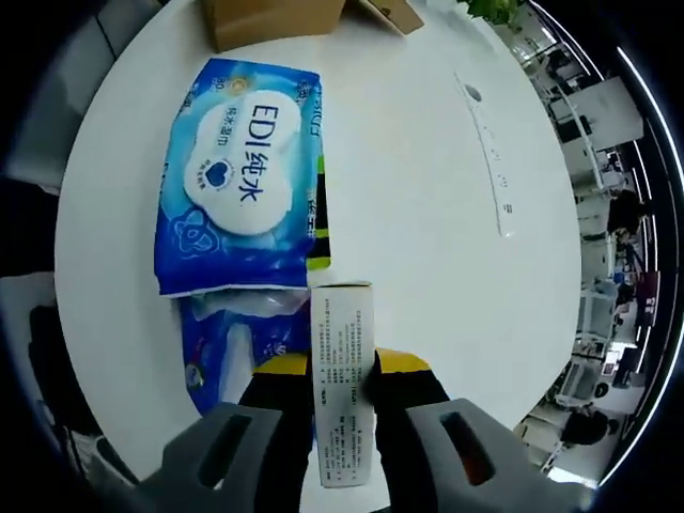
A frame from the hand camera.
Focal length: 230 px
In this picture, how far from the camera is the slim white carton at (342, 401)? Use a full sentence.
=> Relative to the camera, the slim white carton at (342, 401) sits at a depth of 0.086 meters.
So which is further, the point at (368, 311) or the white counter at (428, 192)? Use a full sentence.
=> From the camera's viewpoint, the farther of the point at (368, 311) and the white counter at (428, 192) is the white counter at (428, 192).
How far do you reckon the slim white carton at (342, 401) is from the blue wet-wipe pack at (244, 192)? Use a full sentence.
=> The segment joining the slim white carton at (342, 401) and the blue wet-wipe pack at (244, 192) has a length of 0.125 meters.
